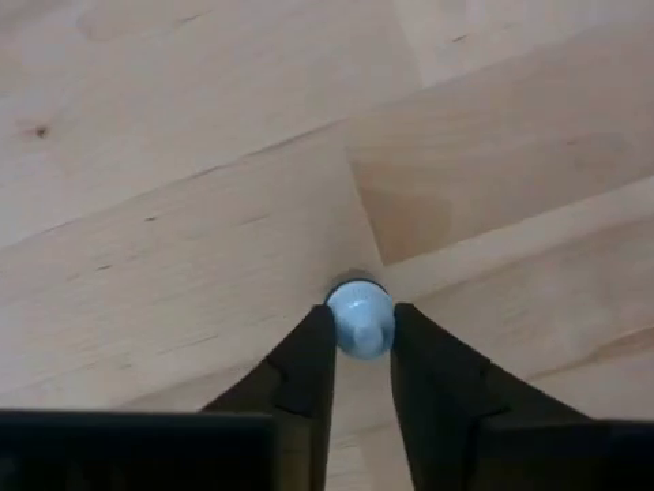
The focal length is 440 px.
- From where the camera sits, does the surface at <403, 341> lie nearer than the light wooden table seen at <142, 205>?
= yep
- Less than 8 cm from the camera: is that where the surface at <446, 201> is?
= nope
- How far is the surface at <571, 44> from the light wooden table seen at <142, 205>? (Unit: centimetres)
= 13.6
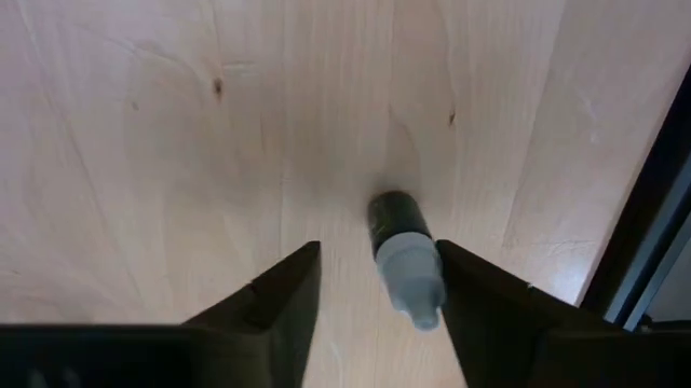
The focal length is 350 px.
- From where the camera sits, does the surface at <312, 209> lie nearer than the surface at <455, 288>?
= nope
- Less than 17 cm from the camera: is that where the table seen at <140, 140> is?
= yep
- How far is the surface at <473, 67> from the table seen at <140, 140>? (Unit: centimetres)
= 9.9
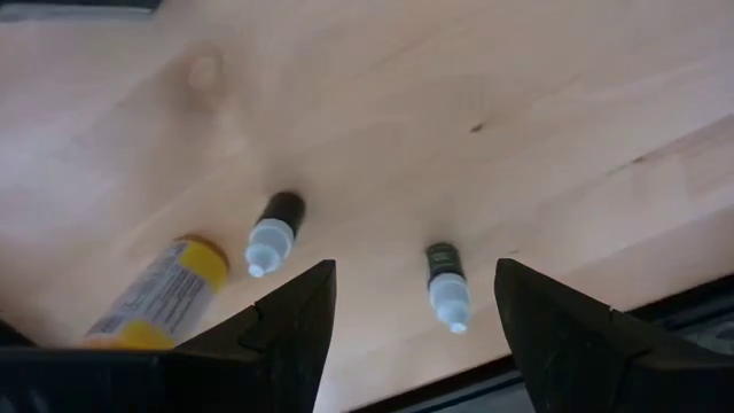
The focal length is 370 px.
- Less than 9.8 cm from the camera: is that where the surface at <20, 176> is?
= nope
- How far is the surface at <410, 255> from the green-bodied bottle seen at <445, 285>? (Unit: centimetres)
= 3.2
